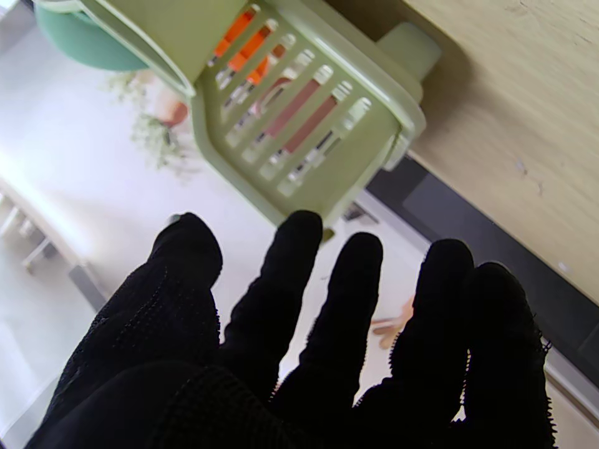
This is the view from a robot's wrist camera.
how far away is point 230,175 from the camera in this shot 10.7 inches.
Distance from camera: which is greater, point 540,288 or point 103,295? Point 103,295.
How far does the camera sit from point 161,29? 8.8 inches.
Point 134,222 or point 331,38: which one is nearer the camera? Point 331,38.
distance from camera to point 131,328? 2.8 inches.
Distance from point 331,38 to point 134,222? 29.5 inches.
